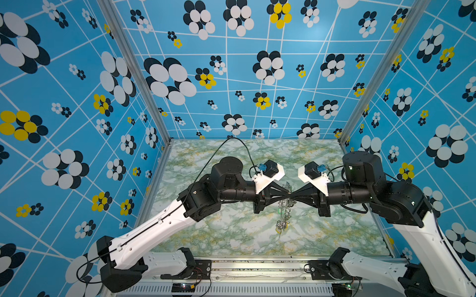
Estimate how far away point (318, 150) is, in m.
1.163
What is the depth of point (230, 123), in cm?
117.1
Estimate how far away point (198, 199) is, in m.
0.430
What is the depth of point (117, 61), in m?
0.772
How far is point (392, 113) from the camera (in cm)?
84.4
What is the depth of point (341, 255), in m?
0.656
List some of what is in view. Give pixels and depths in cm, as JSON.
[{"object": "aluminium base rail", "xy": [230, 277], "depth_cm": 73.4}]
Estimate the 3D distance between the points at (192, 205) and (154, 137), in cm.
84.4
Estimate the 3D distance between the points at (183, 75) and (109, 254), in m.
0.819
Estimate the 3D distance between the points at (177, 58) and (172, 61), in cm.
2.9
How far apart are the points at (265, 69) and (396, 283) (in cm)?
92.2
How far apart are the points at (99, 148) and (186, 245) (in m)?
0.536
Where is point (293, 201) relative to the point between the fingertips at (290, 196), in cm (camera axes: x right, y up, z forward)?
1.3, -1.6, 0.9
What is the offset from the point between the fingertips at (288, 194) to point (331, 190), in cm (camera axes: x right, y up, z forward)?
9.0, 2.4, -6.6
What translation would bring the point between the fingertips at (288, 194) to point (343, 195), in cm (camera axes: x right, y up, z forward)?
11.3, 1.4, -8.0
